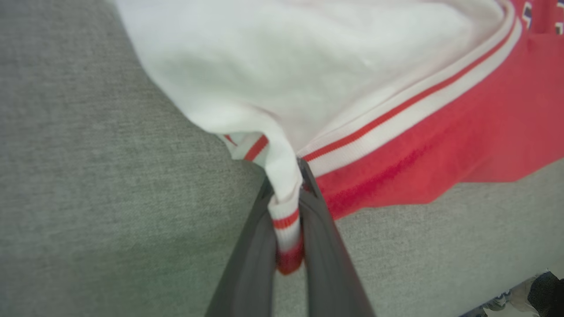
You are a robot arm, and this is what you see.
Query: Guess how far the point at column 144, row 112 is from the lens. No need to be exact.
Result: It's roughly 8 cm from the lens.
Query: Can you tell how far the point at column 405, row 160 is from the camera? No need to be exact.
Result: Roughly 10 cm.
Query: Compute the depth of the point at column 59, row 243 in camera coordinates. No need to be exact.
Result: Roughly 8 cm.
Query: I need to know which is nearer the camera, the point at column 520, row 87 or the point at column 221, row 79.
Result: The point at column 221, row 79 sits closer.
Query: Give me the depth of the point at column 79, row 215. No need to be exact.
Result: About 8 cm.
